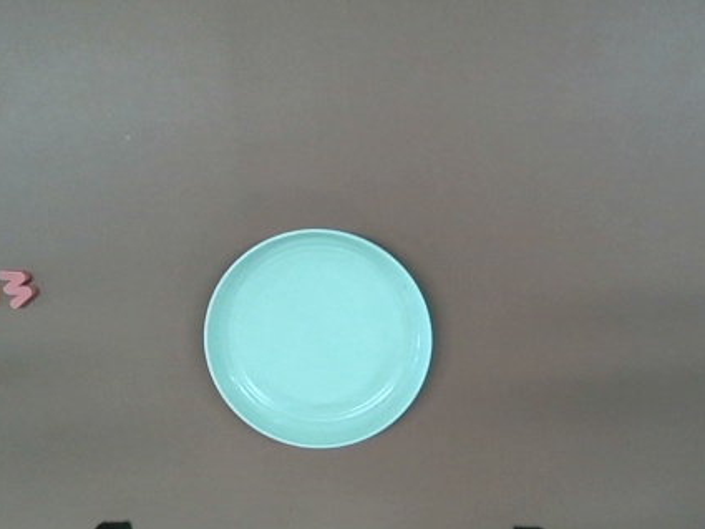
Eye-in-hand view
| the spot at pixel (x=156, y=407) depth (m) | 0.597 |
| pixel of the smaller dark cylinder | Not in frame. |
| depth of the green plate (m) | 0.578 |
